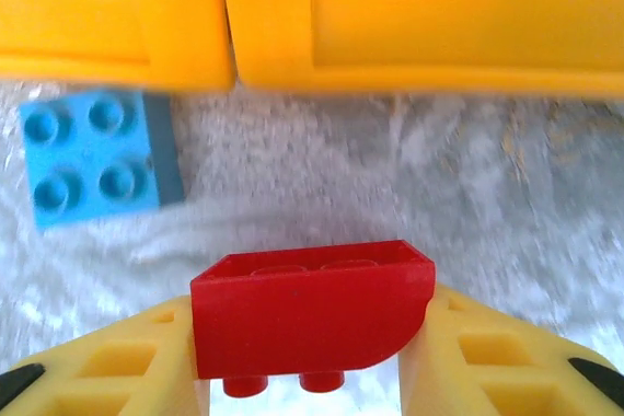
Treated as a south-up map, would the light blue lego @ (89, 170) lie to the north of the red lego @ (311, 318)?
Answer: no
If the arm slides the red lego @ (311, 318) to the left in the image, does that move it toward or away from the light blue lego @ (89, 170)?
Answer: toward
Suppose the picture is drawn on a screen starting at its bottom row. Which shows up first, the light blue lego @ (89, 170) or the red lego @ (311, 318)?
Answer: the red lego
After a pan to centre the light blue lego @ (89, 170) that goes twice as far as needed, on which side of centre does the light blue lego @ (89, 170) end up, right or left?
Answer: right
